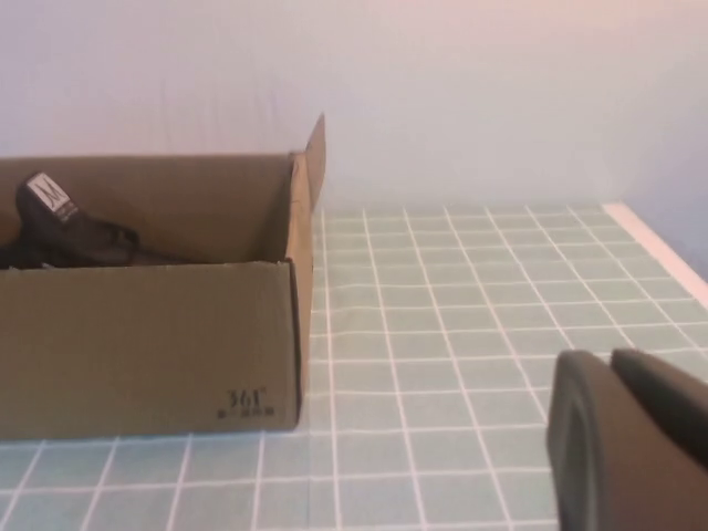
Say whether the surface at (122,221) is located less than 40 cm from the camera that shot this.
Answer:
No.
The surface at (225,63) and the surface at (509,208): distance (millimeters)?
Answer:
367 mm.
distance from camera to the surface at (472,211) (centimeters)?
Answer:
80.2 cm.
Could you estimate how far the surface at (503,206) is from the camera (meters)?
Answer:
0.817 m.
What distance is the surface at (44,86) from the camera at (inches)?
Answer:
27.5 in.
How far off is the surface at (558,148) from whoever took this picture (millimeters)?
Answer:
782 mm.
